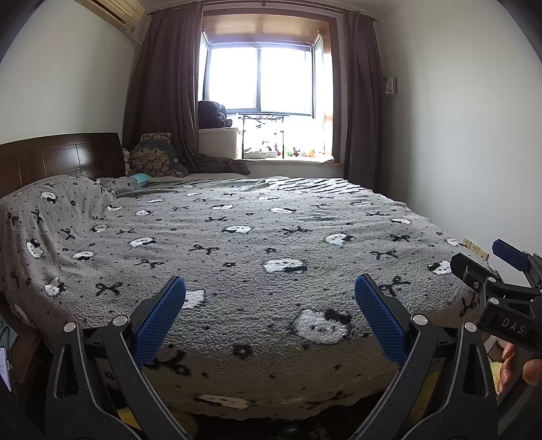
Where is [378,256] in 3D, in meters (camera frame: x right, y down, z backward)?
(0.276, 0.101, -0.484)

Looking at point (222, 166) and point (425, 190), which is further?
point (222, 166)

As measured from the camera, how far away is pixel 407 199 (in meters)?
1.61

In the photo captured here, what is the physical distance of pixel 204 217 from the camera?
0.77m

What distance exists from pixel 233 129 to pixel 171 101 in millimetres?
664

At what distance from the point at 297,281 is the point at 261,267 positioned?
0.09 metres

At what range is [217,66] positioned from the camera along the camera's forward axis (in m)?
2.15

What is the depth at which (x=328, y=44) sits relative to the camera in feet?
5.34

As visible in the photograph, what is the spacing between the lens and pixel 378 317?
0.262 ft

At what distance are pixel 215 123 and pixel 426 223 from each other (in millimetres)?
1875

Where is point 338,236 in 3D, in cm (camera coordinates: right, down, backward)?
(20.3, 5.5, -60.9)

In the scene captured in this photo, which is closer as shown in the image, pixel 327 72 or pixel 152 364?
pixel 152 364

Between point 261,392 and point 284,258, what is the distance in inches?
12.39

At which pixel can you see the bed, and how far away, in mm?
(257, 237), 605 mm

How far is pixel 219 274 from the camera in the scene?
0.42 meters

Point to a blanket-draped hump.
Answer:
(51, 220)

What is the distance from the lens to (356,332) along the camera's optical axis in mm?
277

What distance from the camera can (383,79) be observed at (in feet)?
5.13

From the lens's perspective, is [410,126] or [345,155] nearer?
[410,126]
